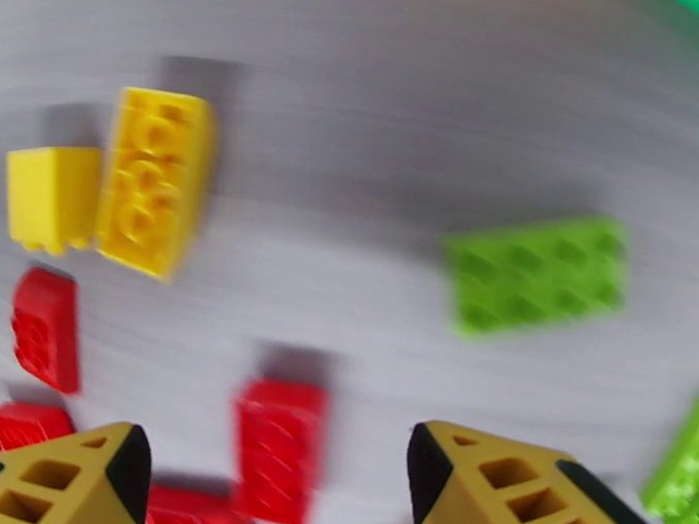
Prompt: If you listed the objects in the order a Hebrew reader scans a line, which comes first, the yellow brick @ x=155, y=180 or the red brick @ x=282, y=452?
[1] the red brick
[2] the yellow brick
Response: 1

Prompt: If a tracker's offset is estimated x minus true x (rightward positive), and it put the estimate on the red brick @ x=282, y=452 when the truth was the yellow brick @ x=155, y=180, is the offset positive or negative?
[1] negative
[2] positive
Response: 2

